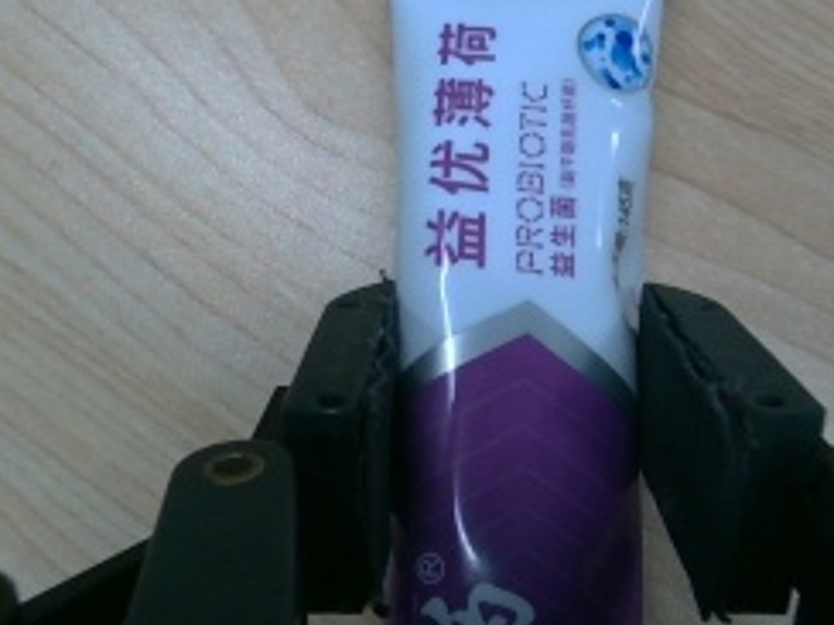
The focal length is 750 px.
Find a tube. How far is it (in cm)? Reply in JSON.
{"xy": [524, 29], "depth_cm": 9.3}
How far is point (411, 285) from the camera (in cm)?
9.0
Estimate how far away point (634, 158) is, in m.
0.09
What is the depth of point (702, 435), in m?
0.07
